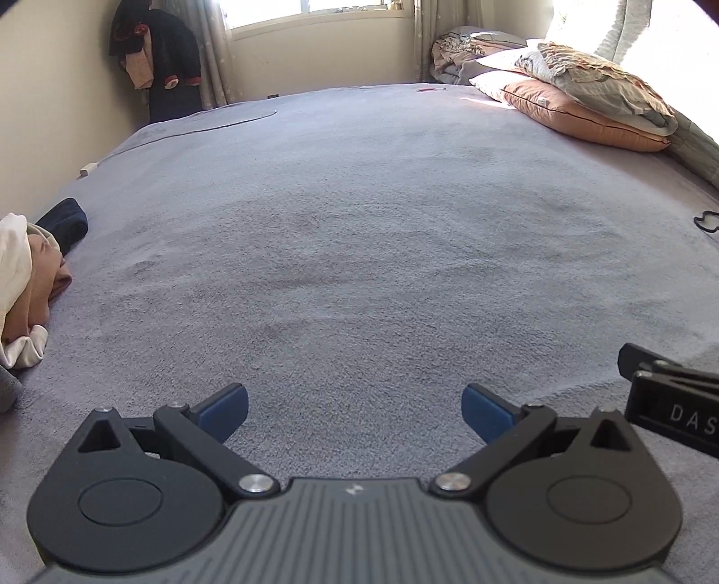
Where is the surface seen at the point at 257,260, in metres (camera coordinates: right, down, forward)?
(-0.098, -0.045, 0.332)

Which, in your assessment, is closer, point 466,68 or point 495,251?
point 495,251

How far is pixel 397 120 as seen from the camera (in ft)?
2.365

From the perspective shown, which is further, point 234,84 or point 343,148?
point 234,84

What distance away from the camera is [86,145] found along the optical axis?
1.406 meters

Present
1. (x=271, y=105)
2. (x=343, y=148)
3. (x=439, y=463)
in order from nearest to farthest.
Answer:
(x=439, y=463) → (x=343, y=148) → (x=271, y=105)

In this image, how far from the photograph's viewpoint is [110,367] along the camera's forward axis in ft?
0.799

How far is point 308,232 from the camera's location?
1.192ft

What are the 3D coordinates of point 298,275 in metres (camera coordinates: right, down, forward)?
(-0.051, -0.027, 0.309)

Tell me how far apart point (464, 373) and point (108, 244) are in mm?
532

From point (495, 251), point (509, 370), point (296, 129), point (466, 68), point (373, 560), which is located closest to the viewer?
point (373, 560)

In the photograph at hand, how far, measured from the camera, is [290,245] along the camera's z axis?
34.5 centimetres

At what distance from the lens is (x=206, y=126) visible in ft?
3.284

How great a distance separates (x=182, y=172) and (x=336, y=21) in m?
2.033

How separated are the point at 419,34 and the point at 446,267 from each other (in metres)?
2.263

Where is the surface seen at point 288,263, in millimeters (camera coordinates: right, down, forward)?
(-64, -41, 324)

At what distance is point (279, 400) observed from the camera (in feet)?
0.698

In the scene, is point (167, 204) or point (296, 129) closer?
point (167, 204)

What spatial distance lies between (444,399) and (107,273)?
17.07 inches

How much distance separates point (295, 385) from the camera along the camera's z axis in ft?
0.726

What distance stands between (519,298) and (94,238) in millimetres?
644

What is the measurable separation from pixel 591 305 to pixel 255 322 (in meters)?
0.294

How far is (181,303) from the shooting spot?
29.6cm
